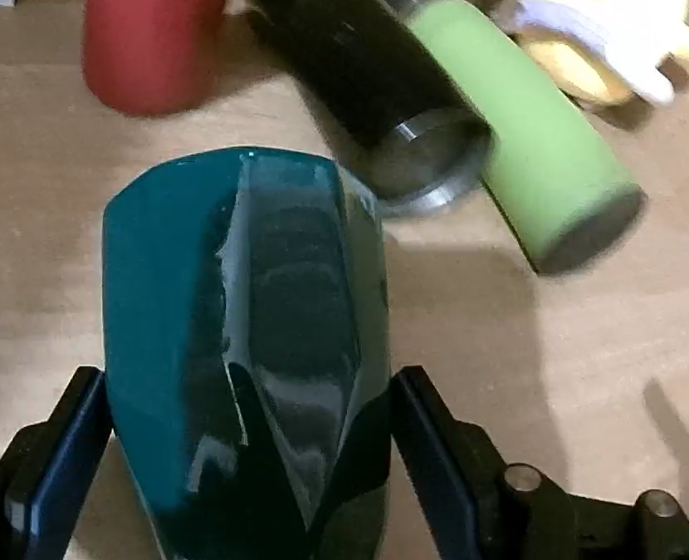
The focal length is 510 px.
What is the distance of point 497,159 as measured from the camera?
236 millimetres

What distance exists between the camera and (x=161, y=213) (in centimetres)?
9.7

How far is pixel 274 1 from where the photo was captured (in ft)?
0.759

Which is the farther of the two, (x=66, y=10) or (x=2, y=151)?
(x=66, y=10)

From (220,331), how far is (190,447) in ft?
0.073

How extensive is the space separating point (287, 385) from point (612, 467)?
17.8cm

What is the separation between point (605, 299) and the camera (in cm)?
25.8

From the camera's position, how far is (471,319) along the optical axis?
0.681 ft

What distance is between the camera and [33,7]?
21.9 cm

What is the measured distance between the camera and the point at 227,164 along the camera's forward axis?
0.328ft

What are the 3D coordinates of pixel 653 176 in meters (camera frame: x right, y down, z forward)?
(0.293, -0.088, 0.406)

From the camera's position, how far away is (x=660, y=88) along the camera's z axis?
342 millimetres

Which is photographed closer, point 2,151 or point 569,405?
point 2,151

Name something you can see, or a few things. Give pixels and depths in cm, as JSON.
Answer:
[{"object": "black flask", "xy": [361, 67], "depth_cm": 19.1}, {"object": "green tumbler", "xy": [535, 142], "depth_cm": 21.9}, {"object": "glossy teal faceted cup", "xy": [245, 367], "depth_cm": 8.8}, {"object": "yellow plush chick", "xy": [602, 1], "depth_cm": 32.5}]

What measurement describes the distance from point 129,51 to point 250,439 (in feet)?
0.525

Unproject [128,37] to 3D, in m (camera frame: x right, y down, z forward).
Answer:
(-0.080, -0.093, 0.167)

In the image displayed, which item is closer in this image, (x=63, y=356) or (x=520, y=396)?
(x=63, y=356)

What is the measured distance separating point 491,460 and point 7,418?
0.399 ft
